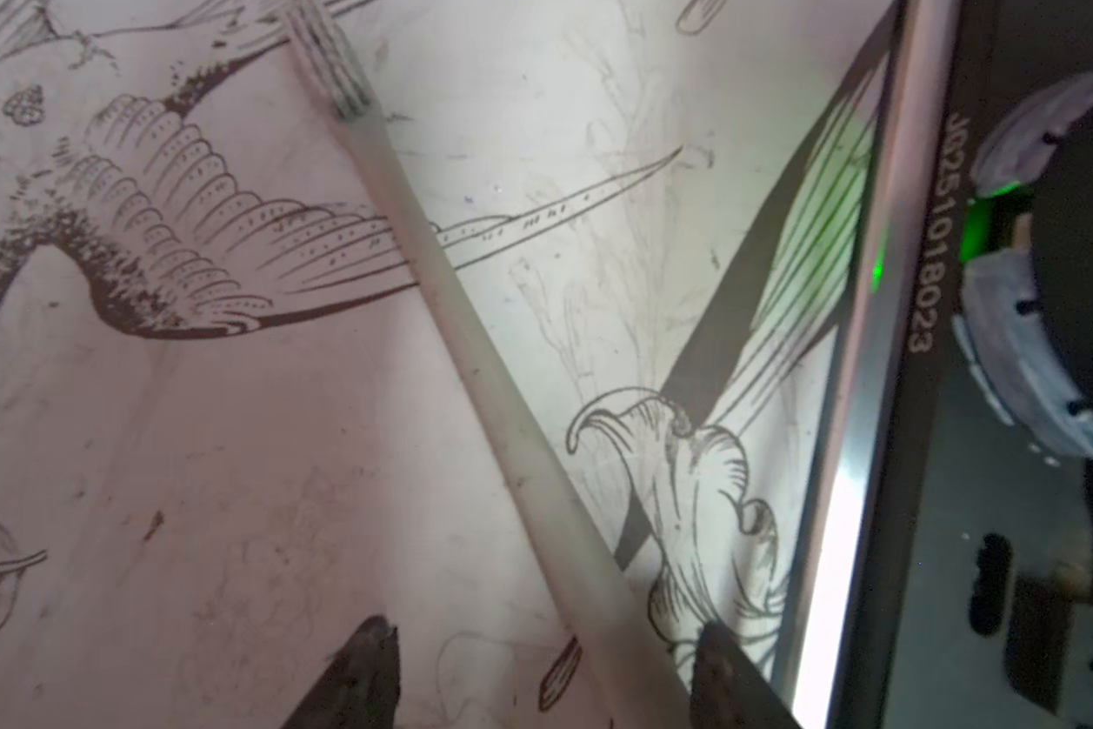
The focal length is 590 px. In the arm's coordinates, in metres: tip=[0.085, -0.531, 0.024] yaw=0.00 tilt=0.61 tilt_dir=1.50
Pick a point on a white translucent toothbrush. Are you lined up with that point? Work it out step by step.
White translucent toothbrush: at (453, 317)
Spot straight below the gripper: (544, 624)
Gap right in the image ~ -0.018 m
Gap up in the image ~ 0.053 m
Image right, in the arm's axes = (cos(yaw), sin(yaw)) = (cos(0.00), sin(0.00)) = (1.000, 0.000)
Image up, in the arm's axes = (-sin(yaw), cos(yaw)) = (0.000, 1.000)
Move = gap right * image right + gap up * image up = -0.018 * (1.000, 0.000) + 0.053 * (0.000, 1.000) = (-0.018, 0.053) m
New position = tip + move = (0.085, -0.531) + (-0.018, 0.053) = (0.067, -0.478) m
Length of the move = sqrt((-0.018)**2 + 0.053**2) = 0.056 m
Lined up (within 0.02 m)? 0.056 >= 0.02, so no
